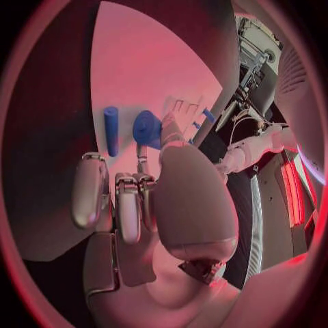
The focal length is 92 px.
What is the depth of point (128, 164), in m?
0.171
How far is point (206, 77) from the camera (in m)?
0.148
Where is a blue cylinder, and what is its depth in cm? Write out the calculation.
Location: (110, 130)
Edge pixels: (110, 106), (112, 156)
Apparent size = √((112 - 110)² + (156 - 106)²) = 50 px
Actual size ≈ 4.7 cm
Distance from the camera = focal length × actual size / apparent size = 92 × 4.7 / 50 = 8.6 cm
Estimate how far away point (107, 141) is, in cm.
8.9
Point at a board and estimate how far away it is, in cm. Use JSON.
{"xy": [150, 61], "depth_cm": 7.3}
